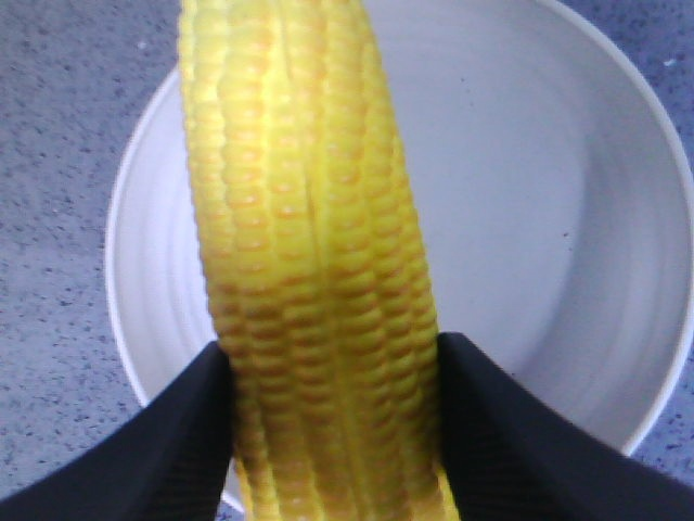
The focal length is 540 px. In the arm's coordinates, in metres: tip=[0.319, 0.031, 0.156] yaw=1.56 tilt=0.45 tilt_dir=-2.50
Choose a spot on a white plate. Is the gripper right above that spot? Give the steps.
White plate: pixel (550, 170)
Going straight down, the gripper lands at: (333, 371)
Gap right in the image ~ 0.051 m
Gap up in the image ~ 0.051 m
Image right, in the arm's axes = (cos(yaw), sin(yaw)) = (cos(1.56), sin(1.56)) = (0.011, 1.000)
Image up, in the arm's axes = (-sin(yaw), cos(yaw)) = (-1.000, 0.011)
Move = gap right * image right + gap up * image up = 0.051 * (0.011, 1.000) + 0.051 * (-1.000, 0.011) = (-0.050, 0.052) m
New position = tip + move = (0.319, 0.031) + (-0.050, 0.052) = (0.269, 0.083) m
Length of the move = sqrt((-0.050)**2 + 0.052**2) = 0.072 m
Lined up (within 0.02 m)? 0.072 >= 0.02, so no
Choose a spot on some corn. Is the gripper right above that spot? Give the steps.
Corn: pixel (311, 250)
Going straight down, the gripper lands at: (333, 371)
Gap right in the image ~ 0.003 m
Gap up in the image ~ 0.028 m
Image right, in the arm's axes = (cos(yaw), sin(yaw)) = (cos(1.56), sin(1.56)) = (0.011, 1.000)
Image up, in the arm's axes = (-sin(yaw), cos(yaw)) = (-1.000, 0.011)
Move = gap right * image right + gap up * image up = 0.003 * (0.011, 1.000) + 0.028 * (-1.000, 0.011) = (-0.028, 0.003) m
New position = tip + move = (0.319, 0.031) + (-0.028, 0.003) = (0.291, 0.034) m
Length of the move = sqrt((-0.028)**2 + 0.003**2) = 0.028 m
Lined up (within 0.02 m)? 0.028 >= 0.02, so no
